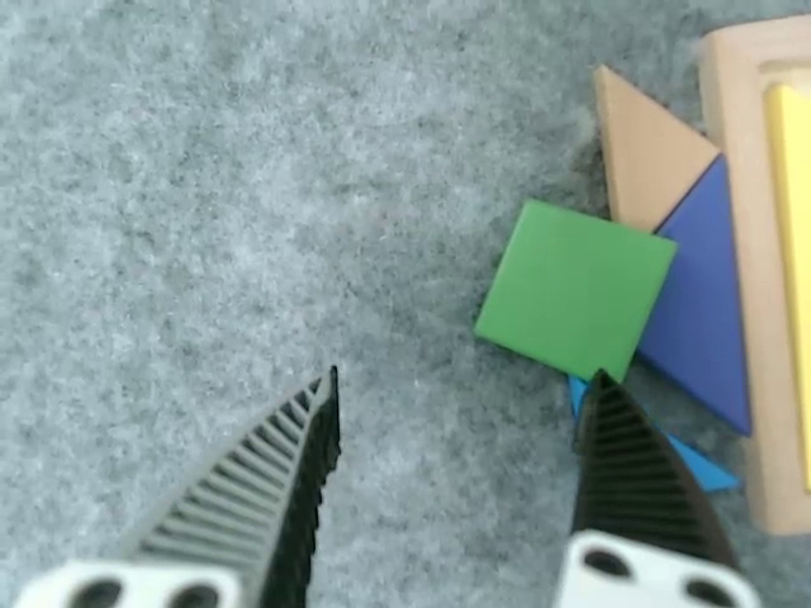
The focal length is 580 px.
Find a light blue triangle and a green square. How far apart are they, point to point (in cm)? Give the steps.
Light blue triangle: at (714, 478), depth ≈ 13.5 cm
Green square: at (578, 281), depth ≈ 13.1 cm
Offset in the image plane ≈ 5.7 cm
Depth offset = 13.5 - 13.1 = 0.4 cm
Straight-line distance = √(offset in the image plane² + depth offset²) = √(5.7² + 0.4²) = 5.7 cm
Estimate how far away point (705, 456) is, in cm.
14.2
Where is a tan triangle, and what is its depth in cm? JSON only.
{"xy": [654, 155], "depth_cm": 13.5}
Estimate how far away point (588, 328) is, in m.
0.13
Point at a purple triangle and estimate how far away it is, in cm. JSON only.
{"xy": [693, 332], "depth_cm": 13.4}
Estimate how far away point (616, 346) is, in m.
0.13
